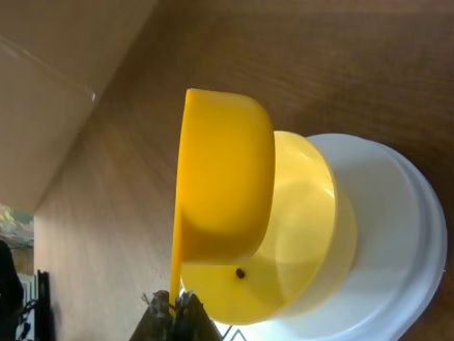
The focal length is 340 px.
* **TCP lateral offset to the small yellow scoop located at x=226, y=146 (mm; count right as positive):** +14
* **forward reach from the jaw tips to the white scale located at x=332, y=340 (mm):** 62
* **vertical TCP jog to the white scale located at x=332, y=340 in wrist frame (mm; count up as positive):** -84
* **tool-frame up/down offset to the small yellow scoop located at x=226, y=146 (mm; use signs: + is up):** +40
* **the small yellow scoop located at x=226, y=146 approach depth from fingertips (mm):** 26
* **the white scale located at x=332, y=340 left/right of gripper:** right
